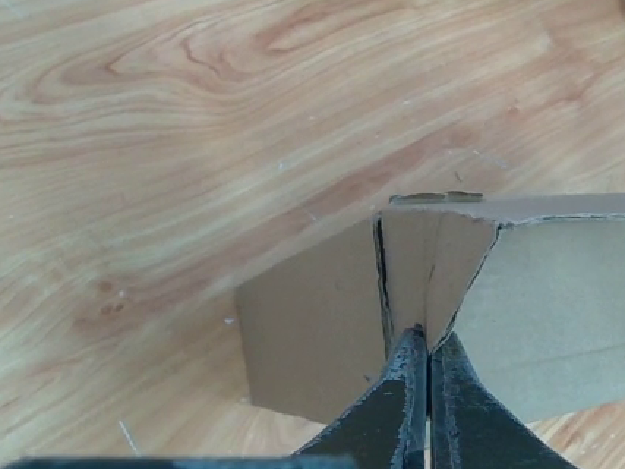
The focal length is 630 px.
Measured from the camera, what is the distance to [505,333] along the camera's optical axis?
16.9cm

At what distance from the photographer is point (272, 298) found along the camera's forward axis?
27.5 cm

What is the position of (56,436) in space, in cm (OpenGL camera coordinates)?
(-11.0, -8.9, -29.7)

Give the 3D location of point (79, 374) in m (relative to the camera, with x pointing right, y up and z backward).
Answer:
(-0.102, -0.063, -0.305)

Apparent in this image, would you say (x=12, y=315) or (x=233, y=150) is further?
(x=233, y=150)

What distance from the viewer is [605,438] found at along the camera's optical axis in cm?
38.4

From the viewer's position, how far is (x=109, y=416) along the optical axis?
0.999ft

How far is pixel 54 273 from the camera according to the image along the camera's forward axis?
1.025ft

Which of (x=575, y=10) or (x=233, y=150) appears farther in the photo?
(x=575, y=10)

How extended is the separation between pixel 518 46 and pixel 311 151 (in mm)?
183

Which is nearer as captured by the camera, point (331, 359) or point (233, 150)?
point (331, 359)

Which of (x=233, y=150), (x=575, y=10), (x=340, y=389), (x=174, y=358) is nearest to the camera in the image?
(x=340, y=389)

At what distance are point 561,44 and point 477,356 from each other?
0.361 metres

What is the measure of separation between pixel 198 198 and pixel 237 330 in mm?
70

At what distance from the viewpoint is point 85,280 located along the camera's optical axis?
0.315 meters

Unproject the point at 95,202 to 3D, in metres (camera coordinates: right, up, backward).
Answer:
(-0.100, 0.014, -0.325)

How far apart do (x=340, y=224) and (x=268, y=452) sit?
0.416 ft

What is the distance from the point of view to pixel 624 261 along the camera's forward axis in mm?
183

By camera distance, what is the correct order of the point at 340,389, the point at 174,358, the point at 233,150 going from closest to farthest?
the point at 340,389 < the point at 174,358 < the point at 233,150

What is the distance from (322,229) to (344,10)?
138 mm

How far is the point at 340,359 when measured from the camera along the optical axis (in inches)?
8.11

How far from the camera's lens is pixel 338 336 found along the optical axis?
0.206 meters

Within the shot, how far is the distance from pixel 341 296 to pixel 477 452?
12.5 cm
